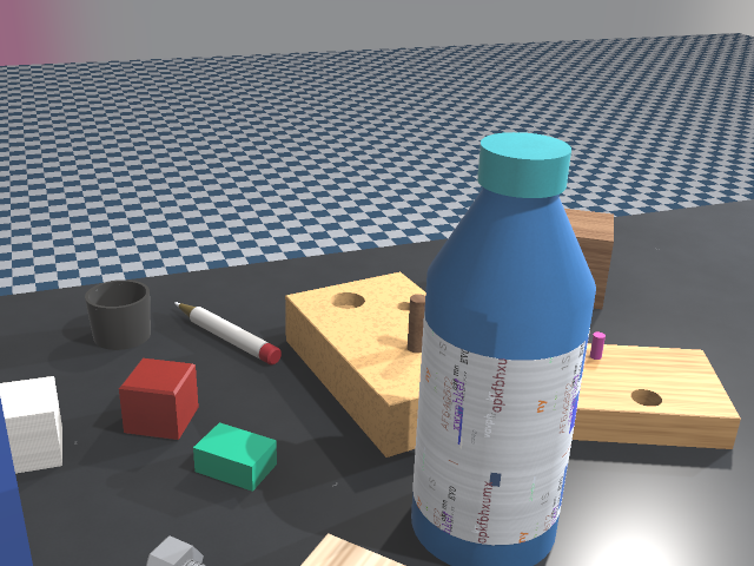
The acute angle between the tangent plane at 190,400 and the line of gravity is 0°.
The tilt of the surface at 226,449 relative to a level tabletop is 0°.
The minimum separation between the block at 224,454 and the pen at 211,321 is 0.070 meters.
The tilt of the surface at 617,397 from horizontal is 0°.
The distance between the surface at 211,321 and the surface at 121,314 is 0.050 meters.
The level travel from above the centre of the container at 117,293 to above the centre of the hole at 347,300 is 0.126 meters.
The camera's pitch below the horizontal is 26°.
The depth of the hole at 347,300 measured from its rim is 0.008 meters.
